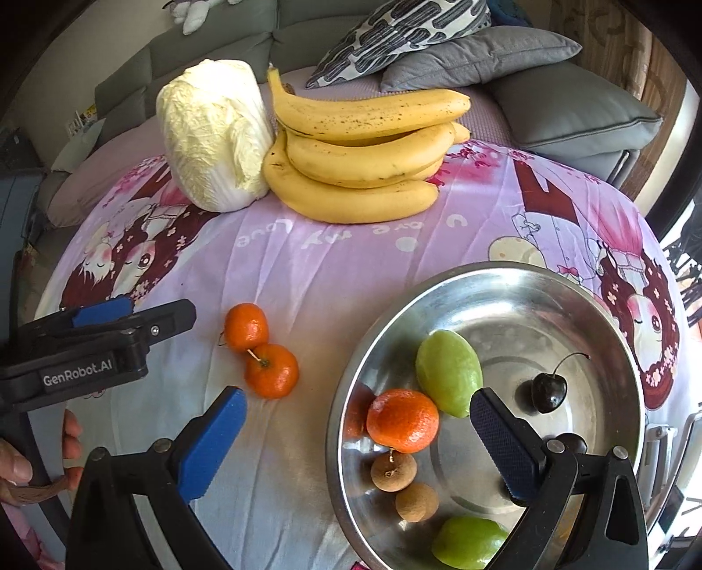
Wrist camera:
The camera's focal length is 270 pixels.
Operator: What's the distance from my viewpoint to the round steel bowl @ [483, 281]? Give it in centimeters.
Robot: The depth is 17.1 cm.
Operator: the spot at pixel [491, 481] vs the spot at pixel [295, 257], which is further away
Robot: I think the spot at pixel [295, 257].
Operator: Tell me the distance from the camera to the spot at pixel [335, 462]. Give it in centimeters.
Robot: The camera is 12.5 cm from the spot at pixel [335, 462].
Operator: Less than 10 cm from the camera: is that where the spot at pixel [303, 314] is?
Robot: No
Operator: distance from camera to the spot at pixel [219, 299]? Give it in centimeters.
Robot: I'd say 21.1 cm.
